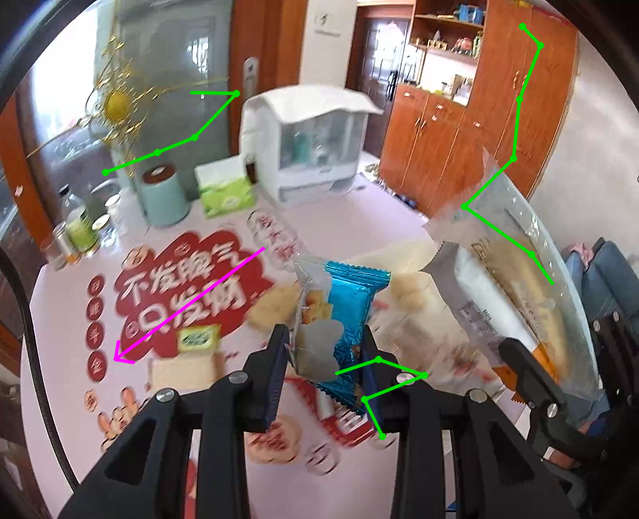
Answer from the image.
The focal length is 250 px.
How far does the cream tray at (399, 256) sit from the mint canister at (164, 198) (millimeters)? 532 millimeters
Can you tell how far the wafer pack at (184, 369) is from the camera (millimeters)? 304 millimeters
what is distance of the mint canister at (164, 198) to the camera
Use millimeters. 471 millimeters
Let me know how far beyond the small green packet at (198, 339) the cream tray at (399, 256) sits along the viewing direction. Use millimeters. 114 millimeters
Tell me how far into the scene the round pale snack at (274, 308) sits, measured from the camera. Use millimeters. 375 millimeters
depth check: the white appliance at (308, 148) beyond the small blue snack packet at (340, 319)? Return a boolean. true
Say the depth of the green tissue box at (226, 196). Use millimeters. 541 millimeters
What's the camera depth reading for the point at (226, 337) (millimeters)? 365 millimeters
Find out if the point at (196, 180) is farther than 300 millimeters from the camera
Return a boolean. true
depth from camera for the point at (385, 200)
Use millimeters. 698 millimeters
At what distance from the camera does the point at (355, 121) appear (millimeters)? 519 millimeters
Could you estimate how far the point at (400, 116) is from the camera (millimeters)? 1757 millimeters
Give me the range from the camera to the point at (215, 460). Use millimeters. 43 millimeters
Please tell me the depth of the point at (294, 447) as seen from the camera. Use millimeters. 266 millimeters
